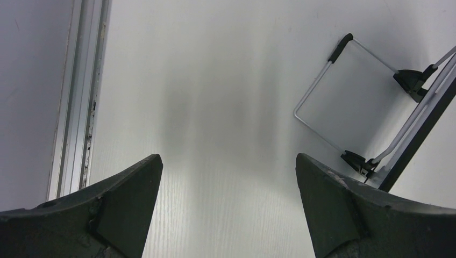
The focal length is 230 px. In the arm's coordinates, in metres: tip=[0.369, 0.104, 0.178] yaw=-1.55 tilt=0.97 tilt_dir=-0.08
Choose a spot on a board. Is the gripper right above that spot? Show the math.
Board: at (228, 164)
Going straight down, the gripper lands at: (211, 153)
Error right in the picture ≈ 0.022 m
Error up in the picture ≈ -0.015 m
Picture right, in the arm's axes = (cos(yaw), sin(yaw)) = (cos(-1.55), sin(-1.55)) = (0.021, -1.000)
Picture up, in the arm's axes = (-sin(yaw), cos(yaw)) = (1.000, 0.021)
Move = error right · picture right + error up · picture up = 0.022 · (0.021, -1.000) + (-0.015) · (1.000, 0.021) = (-0.015, -0.022) m
Goal = tip + move = (0.369, 0.104) + (-0.015, -0.022) = (0.354, 0.082) m
Length of the move = √((-0.015)² + (-0.022)²) = 0.027 m
Lined up (within 0.02 m)? 0.027 ≥ 0.02, so no
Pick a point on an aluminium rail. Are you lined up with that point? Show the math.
Aluminium rail: at (81, 97)
Going straight down, the gripper lands at: (211, 153)
Error right in the picture ≈ -0.168 m
Error up in the picture ≈ 0.073 m
Picture right, in the arm's axes = (cos(yaw), sin(yaw)) = (cos(-1.55), sin(-1.55)) = (0.021, -1.000)
Picture up, in the arm's axes = (-sin(yaw), cos(yaw)) = (1.000, 0.021)
Move = error right · picture right + error up · picture up = -0.168 · (0.021, -1.000) + 0.073 · (1.000, 0.021) = (0.069, 0.170) m
Goal = tip + move = (0.369, 0.104) + (0.069, 0.170) = (0.438, 0.274) m
Length of the move = √(0.069² + 0.170²) = 0.183 m
Lined up (within 0.02 m)? 0.183 ≥ 0.02, so no
